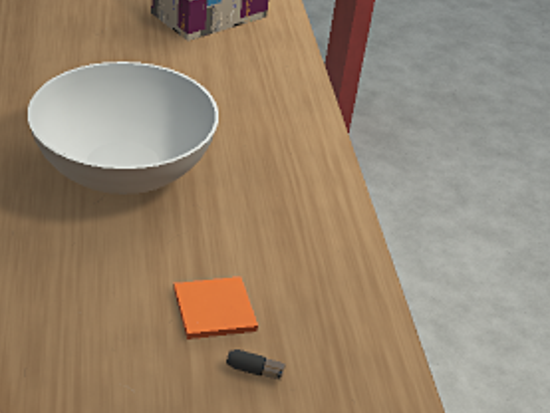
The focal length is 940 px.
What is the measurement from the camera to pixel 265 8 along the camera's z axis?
1.12 metres

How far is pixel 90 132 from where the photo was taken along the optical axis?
89.8 centimetres

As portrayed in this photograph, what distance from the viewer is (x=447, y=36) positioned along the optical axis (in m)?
2.81

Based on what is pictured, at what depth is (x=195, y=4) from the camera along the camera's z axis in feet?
3.44
